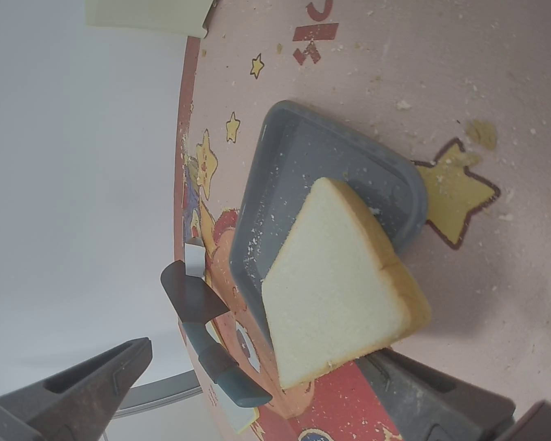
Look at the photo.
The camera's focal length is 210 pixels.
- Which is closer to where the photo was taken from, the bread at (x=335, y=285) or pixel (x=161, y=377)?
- That's the bread at (x=335, y=285).
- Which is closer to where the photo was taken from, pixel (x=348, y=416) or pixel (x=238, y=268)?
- That's pixel (x=348, y=416).
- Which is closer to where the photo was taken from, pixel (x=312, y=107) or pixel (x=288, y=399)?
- That's pixel (x=312, y=107).
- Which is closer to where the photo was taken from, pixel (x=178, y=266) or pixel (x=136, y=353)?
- That's pixel (x=136, y=353).
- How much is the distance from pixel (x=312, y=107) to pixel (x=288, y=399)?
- Estimated: 9.6 inches.
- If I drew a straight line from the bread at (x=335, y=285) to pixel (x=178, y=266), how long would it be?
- approx 12.3 inches
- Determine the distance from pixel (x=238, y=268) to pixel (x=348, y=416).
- Just about 6.0 inches.
